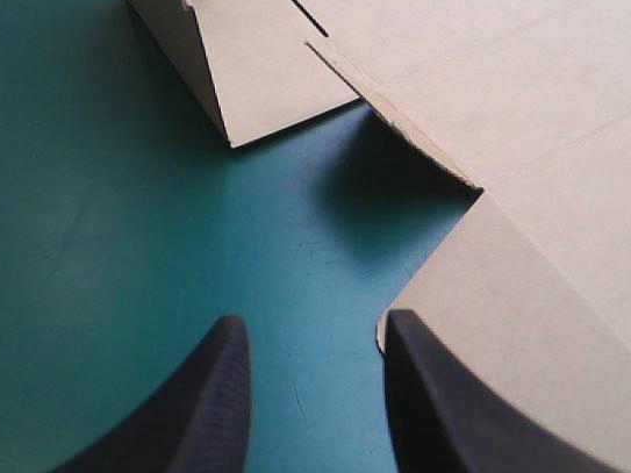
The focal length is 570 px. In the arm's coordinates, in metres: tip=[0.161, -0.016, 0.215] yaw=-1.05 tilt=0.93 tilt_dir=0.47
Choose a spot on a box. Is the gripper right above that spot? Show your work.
Box: pixel (550, 105)
Spot straight below the gripper: (293, 467)
Offset right in the picture ≈ 0.157 m
Offset up in the picture ≈ 0.202 m
Picture right, in the arm's axes = (cos(yaw), sin(yaw)) = (cos(-1.05), sin(-1.05)) = (0.498, -0.867)
Picture up, in the arm's axes = (-sin(yaw), cos(yaw)) = (0.867, 0.498)
Move = offset right · picture right + offset up · picture up = 0.157 · (0.498, -0.867) + 0.202 · (0.867, 0.498) = (0.253, -0.036) m
Target = tip + move = (0.161, -0.016) + (0.253, -0.036) = (0.414, -0.052) m
Length of the move = √(0.253² + (-0.036)²) = 0.256 m
Lined up (within 0.02 m)? 0.256 ≥ 0.02, so no
